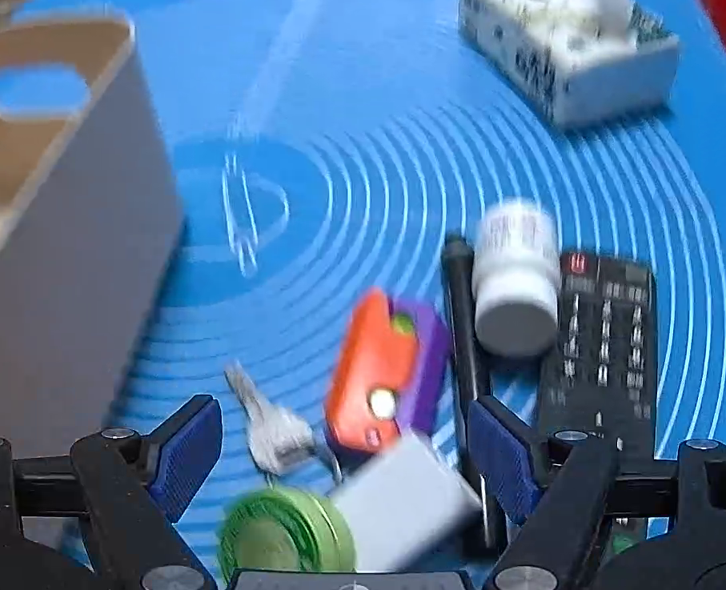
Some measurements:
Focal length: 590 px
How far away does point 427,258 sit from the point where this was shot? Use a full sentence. Point 427,258 appears at a camera distance of 11.3 in.
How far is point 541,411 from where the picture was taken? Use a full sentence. Measured from the camera, point 541,411 is 8.5 in away.
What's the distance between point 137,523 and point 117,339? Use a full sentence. In the real scene, point 137,523 and point 117,339 are separated by 7.4 in, point to point.
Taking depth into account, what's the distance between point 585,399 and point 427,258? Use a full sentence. Measured in 3D, the distance from point 585,399 to point 427,258 is 4.2 in.
